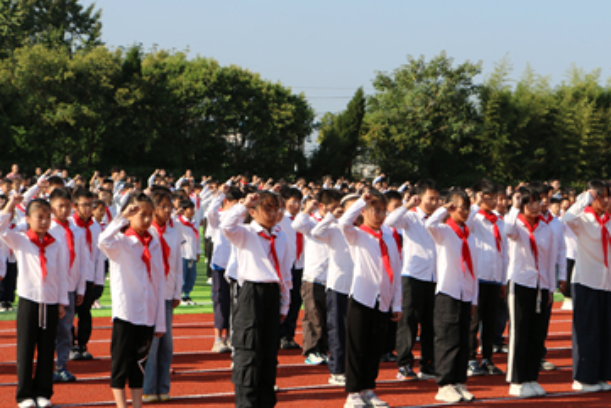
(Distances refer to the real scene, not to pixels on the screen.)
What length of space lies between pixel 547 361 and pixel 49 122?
30382mm

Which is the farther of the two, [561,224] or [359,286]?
[561,224]

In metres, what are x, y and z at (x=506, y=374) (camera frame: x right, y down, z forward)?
(2.13, 1.81, 9.69)

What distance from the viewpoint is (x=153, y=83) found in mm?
40882

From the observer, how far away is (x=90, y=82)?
38578 mm

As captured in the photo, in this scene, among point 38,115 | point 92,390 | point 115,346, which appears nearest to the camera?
point 115,346

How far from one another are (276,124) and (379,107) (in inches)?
360

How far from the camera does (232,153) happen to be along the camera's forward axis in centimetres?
4367

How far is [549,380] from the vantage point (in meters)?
9.96

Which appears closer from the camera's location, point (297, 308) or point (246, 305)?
point (246, 305)

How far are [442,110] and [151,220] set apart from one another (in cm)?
4288

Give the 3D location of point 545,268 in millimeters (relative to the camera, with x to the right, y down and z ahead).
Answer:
(2463, 658, 9354)

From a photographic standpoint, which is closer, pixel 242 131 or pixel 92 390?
pixel 92 390

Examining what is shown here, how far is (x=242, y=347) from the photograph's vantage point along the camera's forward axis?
765 cm

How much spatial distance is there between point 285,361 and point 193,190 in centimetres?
1057

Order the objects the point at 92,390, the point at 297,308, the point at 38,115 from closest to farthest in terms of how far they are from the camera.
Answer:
1. the point at 92,390
2. the point at 297,308
3. the point at 38,115

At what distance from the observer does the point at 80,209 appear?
29.6 ft

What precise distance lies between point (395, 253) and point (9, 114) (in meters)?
32.6

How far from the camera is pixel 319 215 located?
10465mm

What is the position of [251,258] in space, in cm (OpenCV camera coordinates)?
(-45, 45, 770)

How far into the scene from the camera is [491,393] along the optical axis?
29.9ft

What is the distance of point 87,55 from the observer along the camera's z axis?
130 feet

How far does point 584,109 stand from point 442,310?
46986 millimetres
